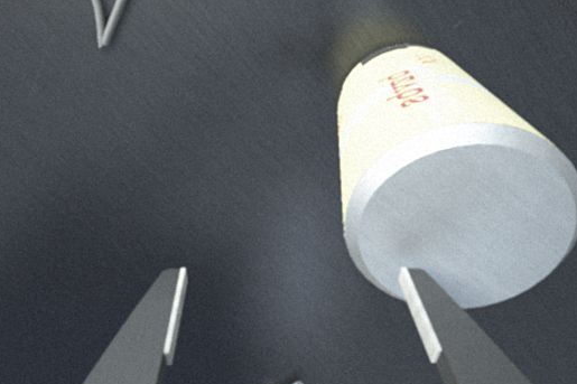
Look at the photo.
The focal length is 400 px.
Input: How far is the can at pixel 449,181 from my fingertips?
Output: 0.050 meters
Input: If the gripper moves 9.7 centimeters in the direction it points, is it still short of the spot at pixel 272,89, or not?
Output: yes
